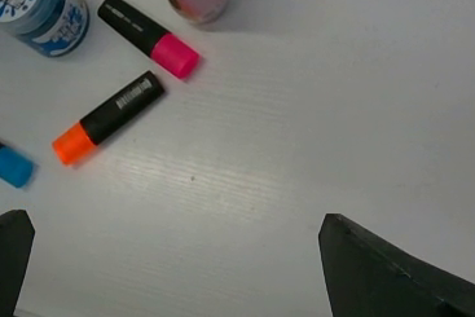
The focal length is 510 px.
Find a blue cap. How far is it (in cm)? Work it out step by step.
Pixel: (16, 168)
Edges: (4, 180), (20, 154)
Apparent size = √((20 - 4)² + (180 - 154)²) = 31 px
Real size ≈ 2.7 cm
Distance = focal length × real size / apparent size = 510 × 2.7 / 31 = 44.4 cm
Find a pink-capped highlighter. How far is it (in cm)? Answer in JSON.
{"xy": [145, 32], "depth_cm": 41.7}
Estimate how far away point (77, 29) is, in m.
0.440
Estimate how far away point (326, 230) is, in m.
0.143
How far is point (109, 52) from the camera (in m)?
0.443
